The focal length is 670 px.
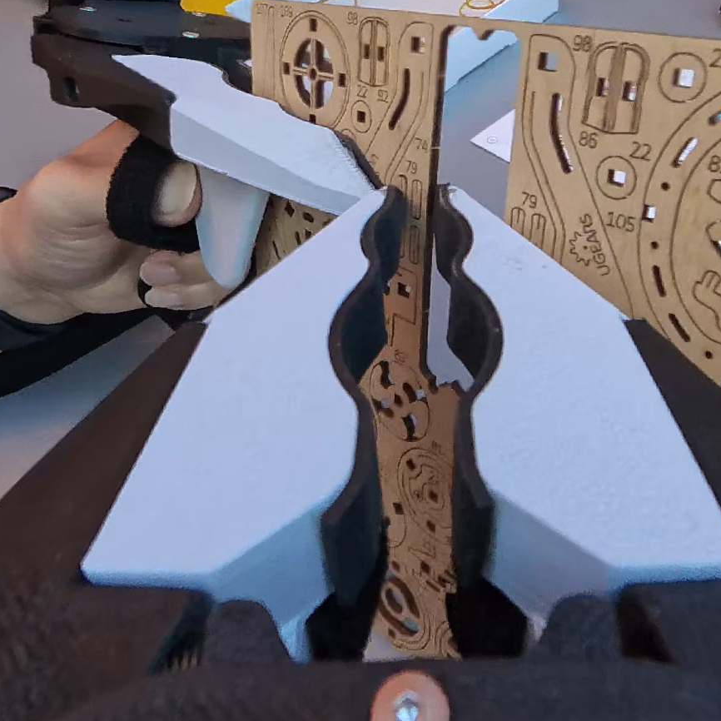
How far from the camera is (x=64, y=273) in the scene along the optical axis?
26.1cm

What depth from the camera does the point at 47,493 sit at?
79mm

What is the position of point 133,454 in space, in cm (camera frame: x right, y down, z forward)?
(-2.5, 0.9, 8.1)

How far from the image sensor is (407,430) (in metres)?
0.168

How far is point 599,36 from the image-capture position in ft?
0.340

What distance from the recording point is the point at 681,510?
0.230ft

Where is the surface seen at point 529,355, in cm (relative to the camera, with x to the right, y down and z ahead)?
(2.3, -0.2, 8.8)

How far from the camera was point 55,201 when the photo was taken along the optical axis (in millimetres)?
228

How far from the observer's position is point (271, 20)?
0.555 feet

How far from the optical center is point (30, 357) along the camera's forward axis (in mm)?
346

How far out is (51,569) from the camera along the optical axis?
72mm

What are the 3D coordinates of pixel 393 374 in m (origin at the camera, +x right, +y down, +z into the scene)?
(0.009, 0.001, 0.165)
